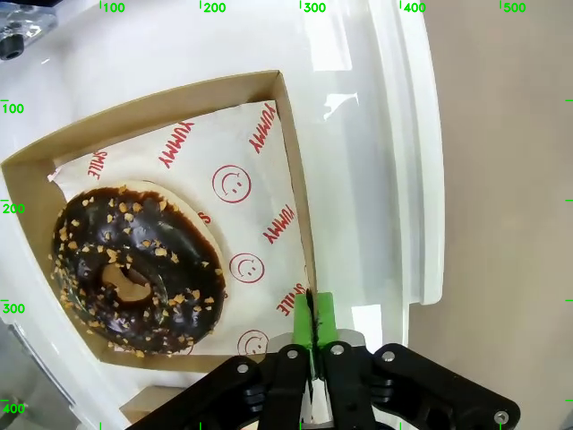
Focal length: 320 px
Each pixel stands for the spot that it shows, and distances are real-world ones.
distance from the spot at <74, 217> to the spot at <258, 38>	113 millimetres.
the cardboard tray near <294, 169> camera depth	134 millimetres.
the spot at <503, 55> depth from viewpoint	117 millimetres.
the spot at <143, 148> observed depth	140 millimetres.
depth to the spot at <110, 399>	227 millimetres.
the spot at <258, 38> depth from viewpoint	117 millimetres.
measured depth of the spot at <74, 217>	128 millimetres.
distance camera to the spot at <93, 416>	229 millimetres.
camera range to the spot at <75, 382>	216 millimetres.
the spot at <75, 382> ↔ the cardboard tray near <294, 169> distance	260 millimetres.
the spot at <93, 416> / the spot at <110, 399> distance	38 millimetres.
